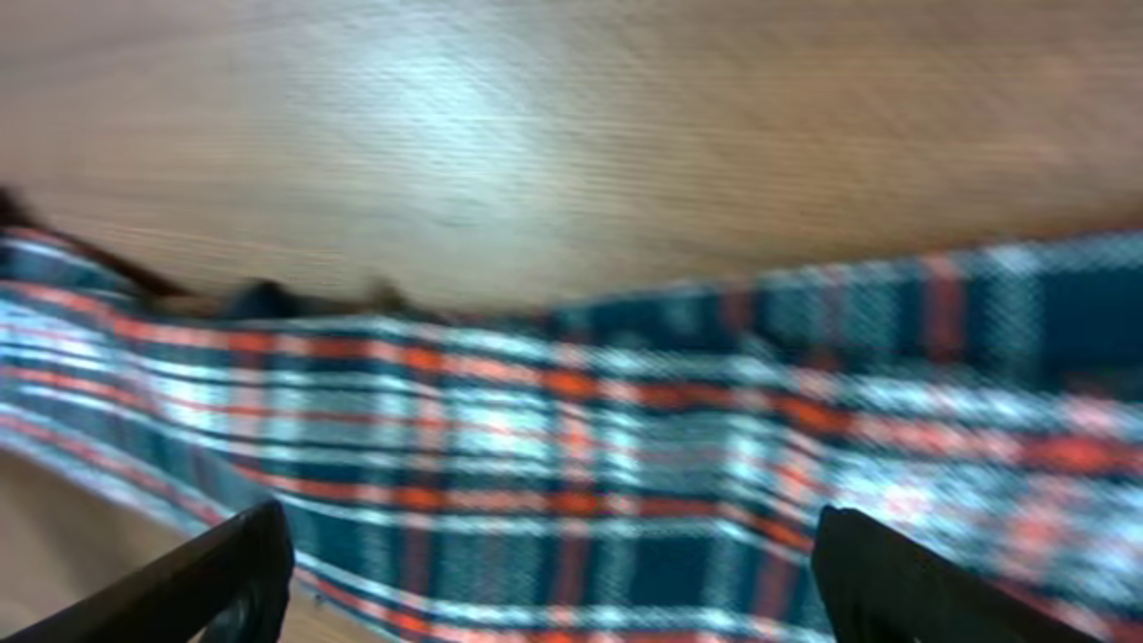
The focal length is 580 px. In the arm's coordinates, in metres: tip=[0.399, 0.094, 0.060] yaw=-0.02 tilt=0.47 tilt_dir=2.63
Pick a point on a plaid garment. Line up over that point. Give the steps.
Plaid garment: pixel (554, 474)
Going straight down, the gripper lands at: (645, 434)
Gap right in the picture ~ -0.026 m
Gap up in the picture ~ -0.019 m
Picture right, in the arm's axes = (cos(yaw), sin(yaw)) = (cos(-0.02), sin(-0.02)) = (1.000, -0.020)
Picture up, in the arm's axes = (-sin(yaw), cos(yaw)) = (0.020, 1.000)
Move = gap right * picture right + gap up * picture up = -0.026 * (1.000, -0.020) + (-0.019) * (0.020, 1.000) = (-0.026, -0.018) m
Goal = tip + move = (0.399, 0.094) + (-0.026, -0.018) = (0.373, 0.076) m
Distance to move = sqrt((-0.026)**2 + (-0.018)**2) = 0.032 m
Lined up to begin with (within 0.02 m)? 0.032 >= 0.02, so no
